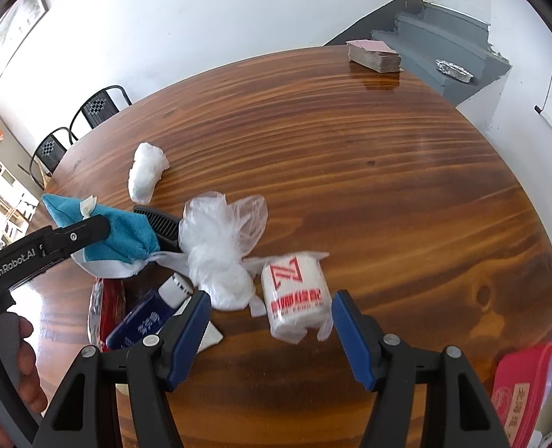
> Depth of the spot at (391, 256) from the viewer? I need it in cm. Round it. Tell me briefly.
The depth of the spot at (391, 256) is 16 cm.
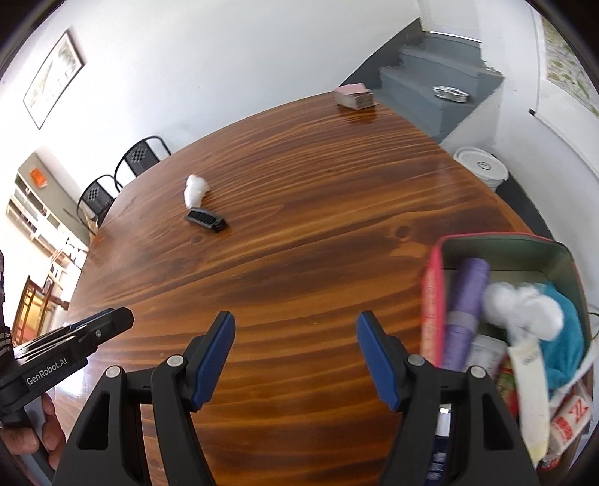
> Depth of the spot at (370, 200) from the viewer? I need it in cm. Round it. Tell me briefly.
The depth of the spot at (370, 200) is 28 cm.
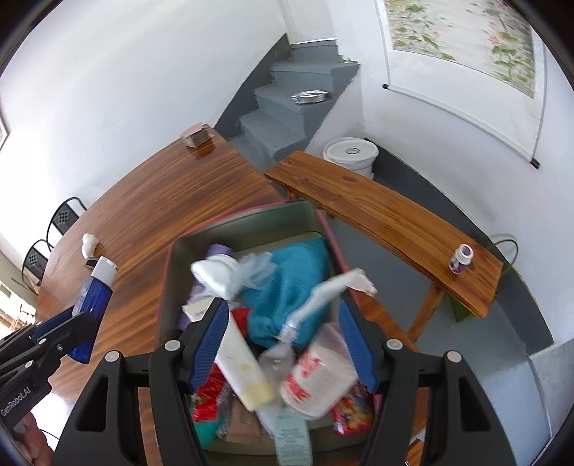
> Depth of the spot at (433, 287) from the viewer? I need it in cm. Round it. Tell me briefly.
The depth of the spot at (433, 287) is 52 cm.
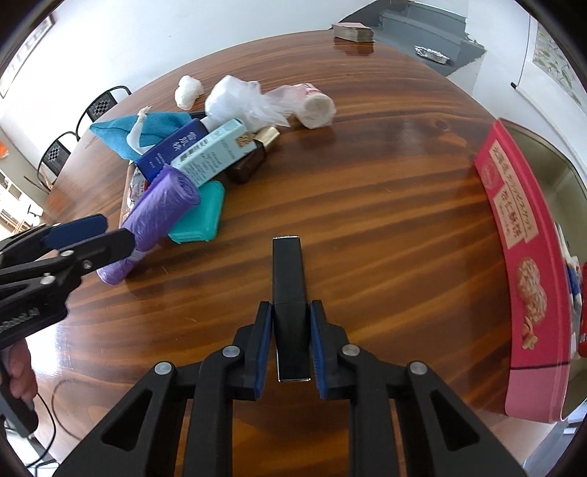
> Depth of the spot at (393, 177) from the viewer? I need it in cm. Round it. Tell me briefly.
The depth of the spot at (393, 177) is 16 cm.
